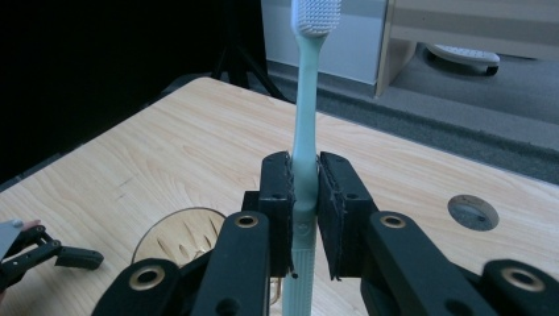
Q: Relative to the camera, is the pale green toothbrush nearer than the surface at x=108, y=235?
A: Yes
Q: Please report the distance between the lens and the surface at x=433, y=192.
A: About 34.3 centimeters
